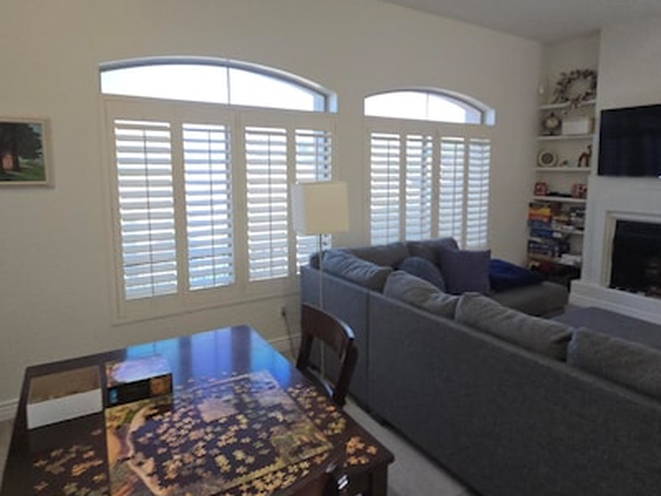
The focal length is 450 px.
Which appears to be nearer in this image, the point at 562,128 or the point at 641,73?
the point at 641,73

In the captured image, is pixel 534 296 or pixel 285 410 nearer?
pixel 285 410

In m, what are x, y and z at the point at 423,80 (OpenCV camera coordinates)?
(0.92, -1.64, 4.30)

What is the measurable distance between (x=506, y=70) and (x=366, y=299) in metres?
3.63

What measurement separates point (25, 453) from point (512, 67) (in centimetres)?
535

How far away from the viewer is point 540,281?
431 cm

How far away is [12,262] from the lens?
2795 mm

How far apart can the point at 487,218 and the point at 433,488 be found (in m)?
3.52

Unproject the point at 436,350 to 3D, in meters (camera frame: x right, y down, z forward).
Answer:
(0.53, 0.50, 2.19)

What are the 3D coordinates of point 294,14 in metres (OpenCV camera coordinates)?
(-0.28, -1.86, 3.53)

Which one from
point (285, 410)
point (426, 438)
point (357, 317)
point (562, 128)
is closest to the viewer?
point (285, 410)

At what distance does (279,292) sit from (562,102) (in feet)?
13.1

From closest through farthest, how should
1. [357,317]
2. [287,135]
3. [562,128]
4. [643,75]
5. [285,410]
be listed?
[285,410], [357,317], [287,135], [643,75], [562,128]

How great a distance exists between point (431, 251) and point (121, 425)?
3.18 metres

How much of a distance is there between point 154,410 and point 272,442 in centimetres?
45

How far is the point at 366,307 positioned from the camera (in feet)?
8.89

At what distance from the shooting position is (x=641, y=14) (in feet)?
13.5

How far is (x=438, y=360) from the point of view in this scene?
7.18ft

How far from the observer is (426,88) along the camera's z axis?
440 cm

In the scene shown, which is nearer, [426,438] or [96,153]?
[426,438]

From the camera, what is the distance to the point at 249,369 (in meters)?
1.82

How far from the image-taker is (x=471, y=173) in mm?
4842

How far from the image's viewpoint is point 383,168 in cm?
420
